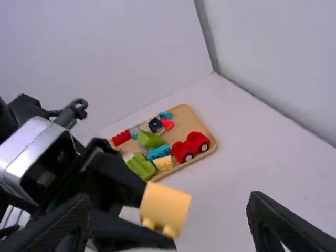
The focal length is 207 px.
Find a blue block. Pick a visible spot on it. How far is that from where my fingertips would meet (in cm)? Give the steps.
Where the fingertips would meet: at (169, 204), depth ≈ 9.5 cm
Blue block: at (158, 152), depth ≈ 53.1 cm
Ahead = object depth - fingertip depth = 53.1 - 9.5 = 43.6 cm
Right of the fingertips ≈ -2.6 cm
Down from the fingertips ≈ 2.7 cm
Total distance = √(ahead² + right² + down²) = √(43.6² + (-2.6)² + 2.7²) = 43.8 cm
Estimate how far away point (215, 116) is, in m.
0.616
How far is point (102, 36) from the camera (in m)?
0.661
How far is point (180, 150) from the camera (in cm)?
50.9
